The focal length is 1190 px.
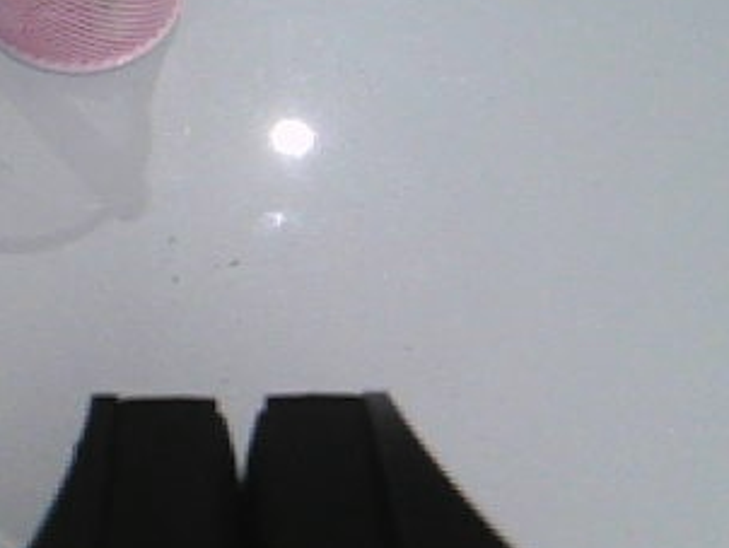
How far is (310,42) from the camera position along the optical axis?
454 millimetres

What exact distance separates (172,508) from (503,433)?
1.008 ft

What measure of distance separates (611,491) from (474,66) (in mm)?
164

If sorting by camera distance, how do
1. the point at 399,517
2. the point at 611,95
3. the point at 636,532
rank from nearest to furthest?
1. the point at 399,517
2. the point at 636,532
3. the point at 611,95

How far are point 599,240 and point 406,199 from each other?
69 mm

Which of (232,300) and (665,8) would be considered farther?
(665,8)

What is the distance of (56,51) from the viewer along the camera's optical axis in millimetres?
416

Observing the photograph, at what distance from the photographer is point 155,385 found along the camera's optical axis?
1.267ft

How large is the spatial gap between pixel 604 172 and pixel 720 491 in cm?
11.7

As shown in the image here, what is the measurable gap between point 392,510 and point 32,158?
34.2cm

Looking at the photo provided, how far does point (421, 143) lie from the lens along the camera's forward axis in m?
0.442

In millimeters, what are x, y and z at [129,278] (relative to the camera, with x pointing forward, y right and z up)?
(400, -80, -2)

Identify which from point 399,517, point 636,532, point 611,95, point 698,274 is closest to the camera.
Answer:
point 399,517

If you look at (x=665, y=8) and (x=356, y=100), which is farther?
(x=665, y=8)

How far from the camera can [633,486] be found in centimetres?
39.8

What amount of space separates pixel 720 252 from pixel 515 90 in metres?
0.093

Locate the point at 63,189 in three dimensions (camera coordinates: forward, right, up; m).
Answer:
(0.410, -0.106, 0.029)

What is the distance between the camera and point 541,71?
46.5 centimetres

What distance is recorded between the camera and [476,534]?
9.7 cm

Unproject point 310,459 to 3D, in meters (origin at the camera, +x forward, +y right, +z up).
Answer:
(0.109, -0.005, -0.017)

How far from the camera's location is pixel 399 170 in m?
0.436

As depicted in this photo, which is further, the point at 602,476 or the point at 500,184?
the point at 500,184

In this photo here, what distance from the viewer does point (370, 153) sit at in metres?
0.437
